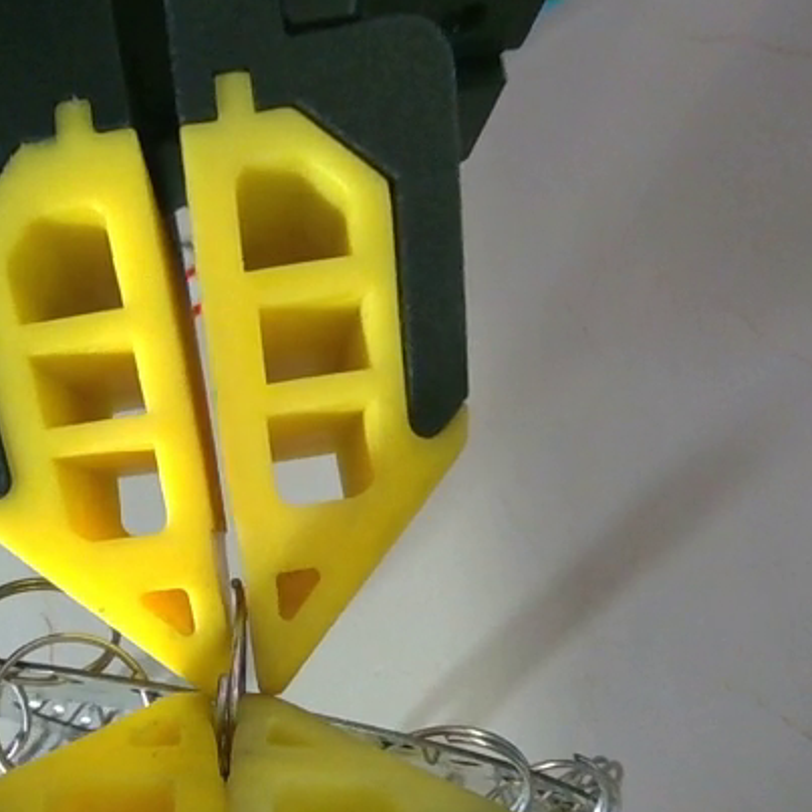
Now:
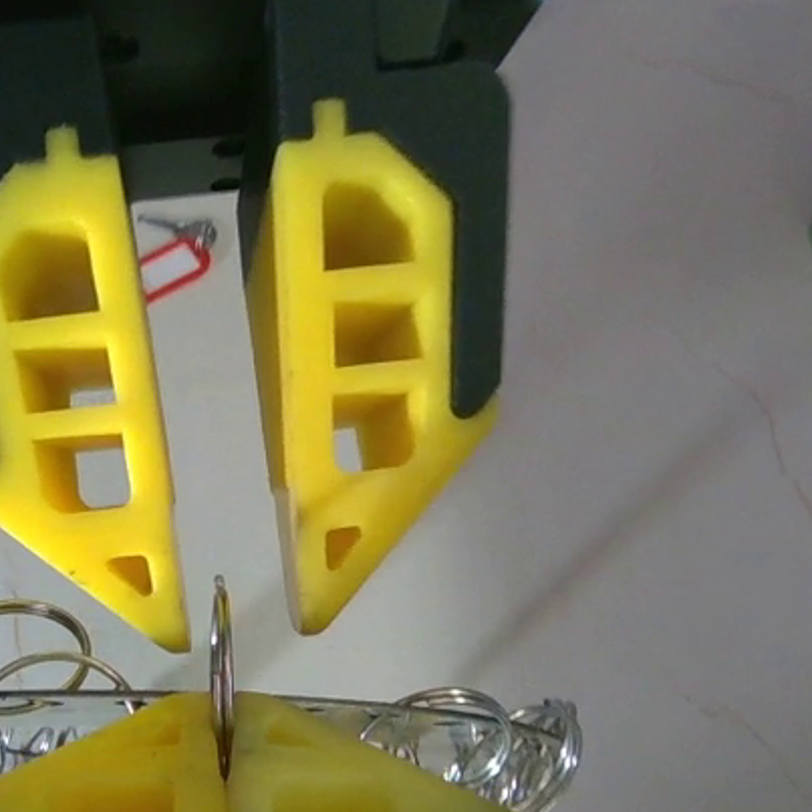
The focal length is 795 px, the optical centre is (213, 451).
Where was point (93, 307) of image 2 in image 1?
moved
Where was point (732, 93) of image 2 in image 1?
[793, 68]
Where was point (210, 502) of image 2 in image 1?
hidden
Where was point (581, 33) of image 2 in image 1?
[620, 22]
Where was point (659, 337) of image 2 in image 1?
[724, 330]
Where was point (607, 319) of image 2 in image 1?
[664, 314]
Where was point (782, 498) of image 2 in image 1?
out of view
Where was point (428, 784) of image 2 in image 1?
on the gripper
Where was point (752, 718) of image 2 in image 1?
out of view
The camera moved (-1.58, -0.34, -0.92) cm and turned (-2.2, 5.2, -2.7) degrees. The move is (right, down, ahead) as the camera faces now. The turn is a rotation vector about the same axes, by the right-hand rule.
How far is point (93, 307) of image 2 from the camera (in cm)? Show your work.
In image 1: it moved, so can't triangulate
Depth by eye ≈ 10.5 cm
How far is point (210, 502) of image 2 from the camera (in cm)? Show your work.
In image 1: hidden, so can't triangulate
Depth by eye ≈ 33.5 cm
